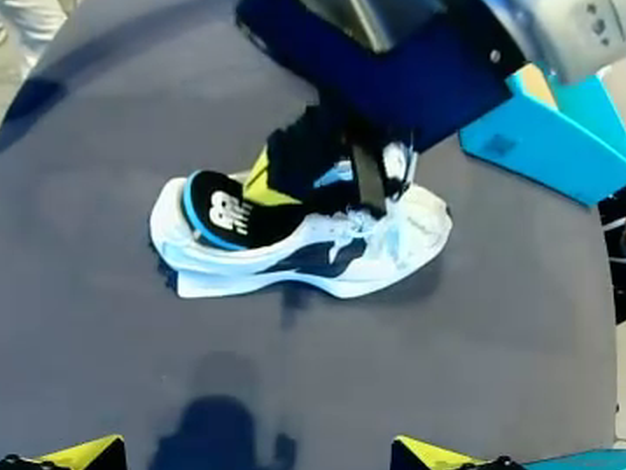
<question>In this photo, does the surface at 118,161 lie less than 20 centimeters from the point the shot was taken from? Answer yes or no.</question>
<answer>No</answer>
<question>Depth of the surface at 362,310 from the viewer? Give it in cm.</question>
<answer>36.4 centimeters</answer>
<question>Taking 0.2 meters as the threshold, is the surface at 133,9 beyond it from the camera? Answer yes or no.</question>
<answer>Yes</answer>
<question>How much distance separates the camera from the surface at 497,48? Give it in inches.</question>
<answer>5.0 inches</answer>
